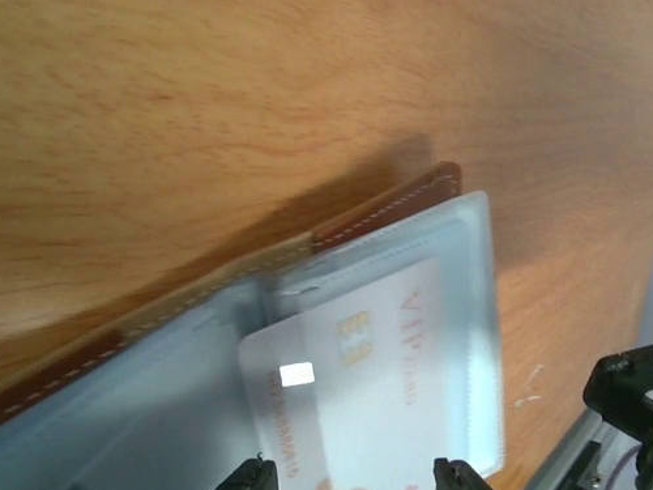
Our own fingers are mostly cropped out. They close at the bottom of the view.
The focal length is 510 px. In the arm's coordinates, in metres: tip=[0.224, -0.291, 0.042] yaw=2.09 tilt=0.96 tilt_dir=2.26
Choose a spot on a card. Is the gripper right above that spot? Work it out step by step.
Card: at (344, 376)
Where the gripper would land: (282, 453)
Offset right in the image ≈ 0.016 m
Offset up in the image ≈ 0.012 m
Image right, in the arm's axes = (cos(yaw), sin(yaw)) = (cos(2.09), sin(2.09)) = (-0.496, 0.868)
Image up, in the arm's axes = (-sin(yaw), cos(yaw)) = (-0.868, -0.496)
Move = offset right × image right + offset up × image up = 0.016 × (-0.496, 0.868) + 0.012 × (-0.868, -0.496) = (-0.018, 0.008) m
New position = tip + move = (0.224, -0.291) + (-0.018, 0.008) = (0.206, -0.283) m
Length of the move = √((-0.018)² + 0.008²) = 0.01970 m
Lined up (within 0.02 m)? 0.01970 < 0.02, so yes
